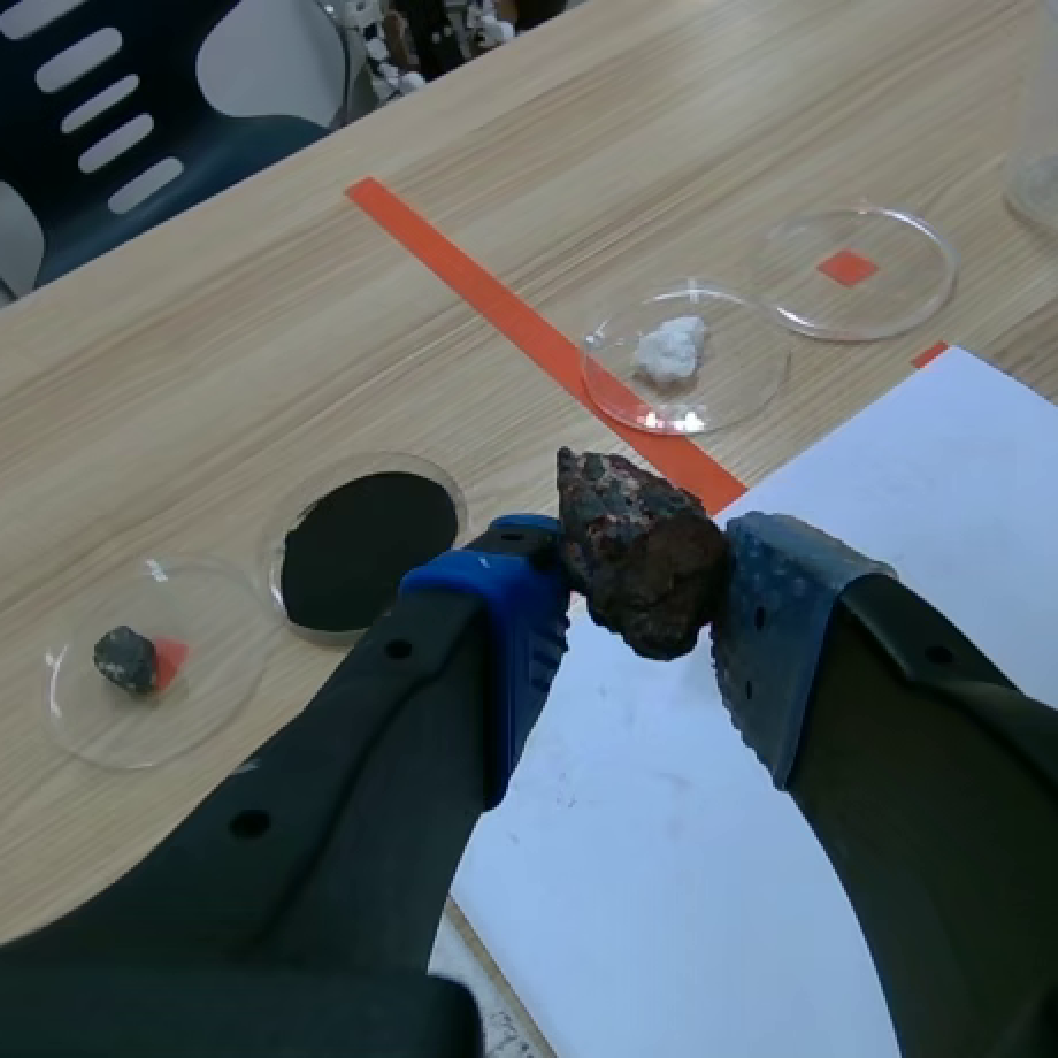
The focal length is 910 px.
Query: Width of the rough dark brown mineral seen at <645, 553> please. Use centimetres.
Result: About 2.8 cm, judging by the image.
